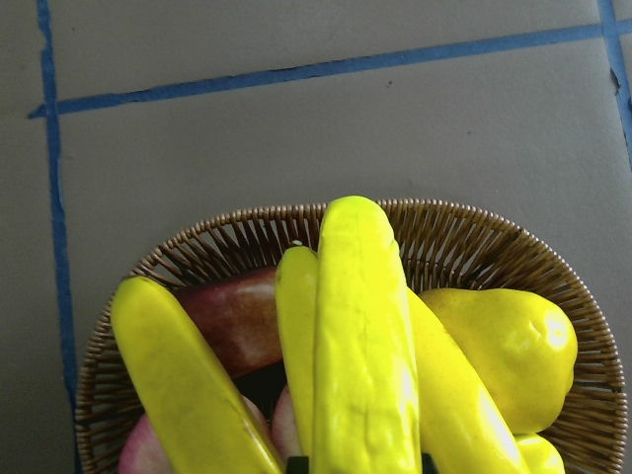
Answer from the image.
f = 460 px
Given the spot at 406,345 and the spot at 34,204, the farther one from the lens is the spot at 34,204.
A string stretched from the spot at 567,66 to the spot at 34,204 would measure 38.9 cm.
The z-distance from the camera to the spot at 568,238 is 30.8 cm.
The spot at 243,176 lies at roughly 32.0 cm from the camera.
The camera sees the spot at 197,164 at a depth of 32.3 cm.
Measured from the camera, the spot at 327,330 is 12.1 cm away.
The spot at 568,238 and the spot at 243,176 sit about 22.6 cm from each other.
